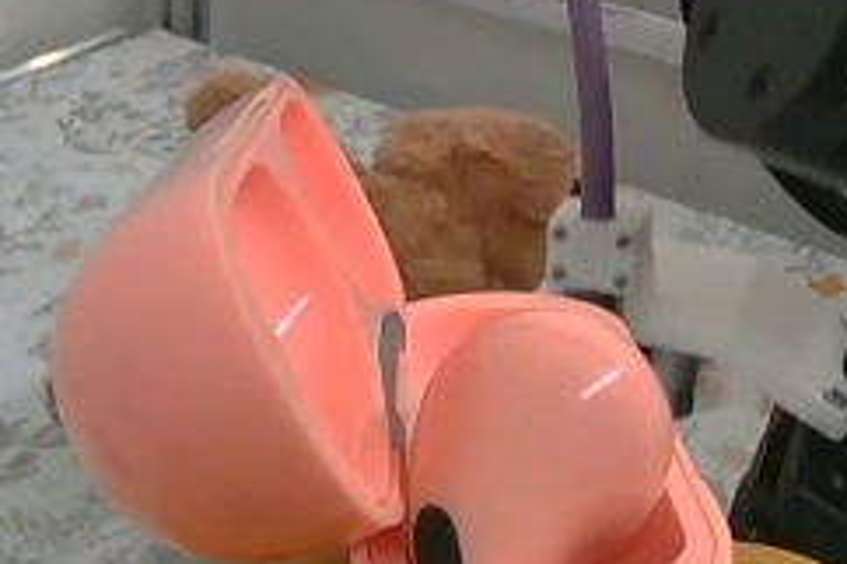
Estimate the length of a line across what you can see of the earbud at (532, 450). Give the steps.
True size ≈ 1.5 cm
Endpoints: (411, 450), (673, 450)
Size in the image = 673 − 411 = 262 px
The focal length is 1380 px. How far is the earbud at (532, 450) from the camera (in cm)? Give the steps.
Distance from the camera = focal length × true size ÷ size in the image = 1380 × 1.5 ÷ 262 = 7.9 cm
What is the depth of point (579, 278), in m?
0.315
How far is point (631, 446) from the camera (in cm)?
7.7
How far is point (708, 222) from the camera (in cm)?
77.6
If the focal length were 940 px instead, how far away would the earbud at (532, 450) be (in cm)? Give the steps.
Distance from the camera = focal length × true size ÷ size in the image = 940 × 1.5 ÷ 262 = 5.4 cm
